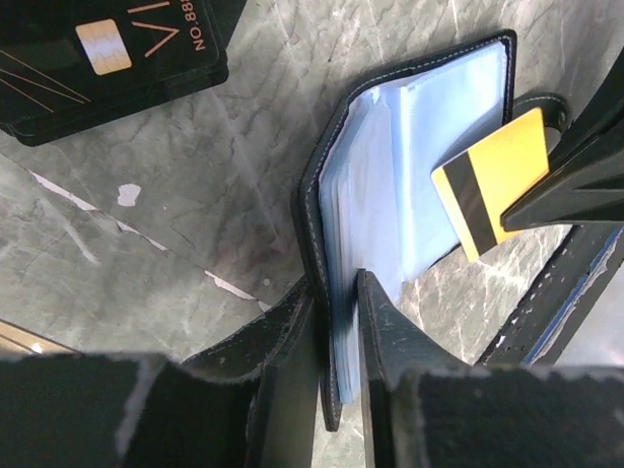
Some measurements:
Input: Current distance from fingertips to the card holder seen at <430, 103> in mm? Answer in a sentence.
Output: It's 79 mm.
Input: How much more forward travel do the fingers need to be level with the black VIP card seen at <74, 52> in mm? Tell me briefly.
Output: 12 mm forward.
Input: Is the black VIP card seen at <74, 52> within 44 mm of the gripper's line of approach? (Y/N)
Output: N
